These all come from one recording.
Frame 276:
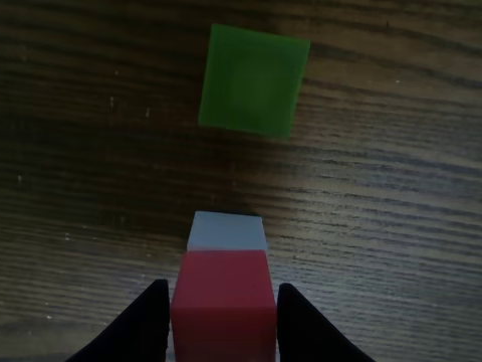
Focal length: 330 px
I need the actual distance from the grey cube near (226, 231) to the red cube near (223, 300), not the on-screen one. 0.034 m
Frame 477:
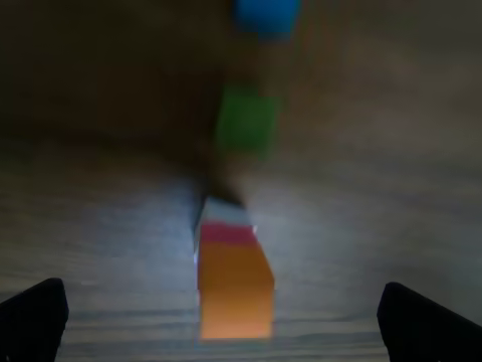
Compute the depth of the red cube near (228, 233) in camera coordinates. 0.145 m
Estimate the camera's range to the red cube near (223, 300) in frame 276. 0.079 m
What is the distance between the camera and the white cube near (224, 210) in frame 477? 0.172 m
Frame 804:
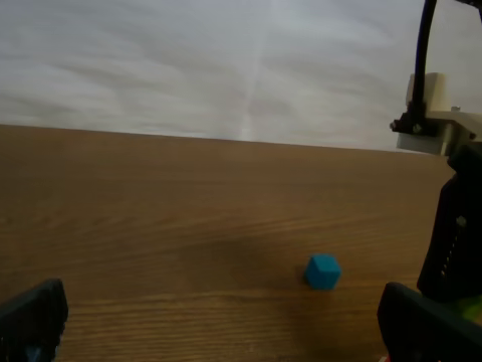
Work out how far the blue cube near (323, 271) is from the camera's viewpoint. 0.350 m
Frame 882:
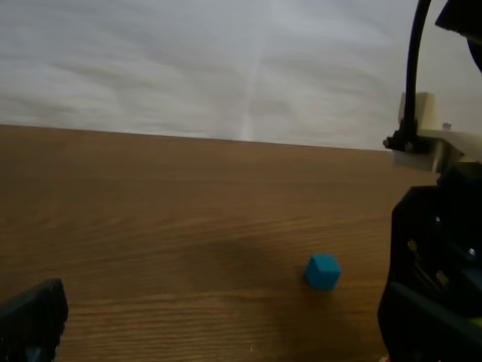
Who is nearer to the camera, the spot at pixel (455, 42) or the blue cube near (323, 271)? the blue cube near (323, 271)
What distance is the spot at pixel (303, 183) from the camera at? 0.572 m
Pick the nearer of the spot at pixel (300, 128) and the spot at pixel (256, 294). the spot at pixel (256, 294)
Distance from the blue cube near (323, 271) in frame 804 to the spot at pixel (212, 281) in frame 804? 0.117 m
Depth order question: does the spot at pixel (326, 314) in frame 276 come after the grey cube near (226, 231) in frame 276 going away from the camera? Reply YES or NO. YES
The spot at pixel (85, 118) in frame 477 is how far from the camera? 0.161 m
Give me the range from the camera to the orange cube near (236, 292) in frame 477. 0.108 m
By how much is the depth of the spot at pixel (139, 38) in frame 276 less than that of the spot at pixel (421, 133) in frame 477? 0.084 m
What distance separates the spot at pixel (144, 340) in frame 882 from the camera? 0.263 m
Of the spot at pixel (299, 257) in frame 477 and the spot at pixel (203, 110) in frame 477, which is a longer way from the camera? the spot at pixel (299, 257) in frame 477
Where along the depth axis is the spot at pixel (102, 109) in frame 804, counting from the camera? 0.564 m
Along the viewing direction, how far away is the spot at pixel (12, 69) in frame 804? 0.488 m
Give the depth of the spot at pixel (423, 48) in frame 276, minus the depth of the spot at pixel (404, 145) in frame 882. -0.126 m
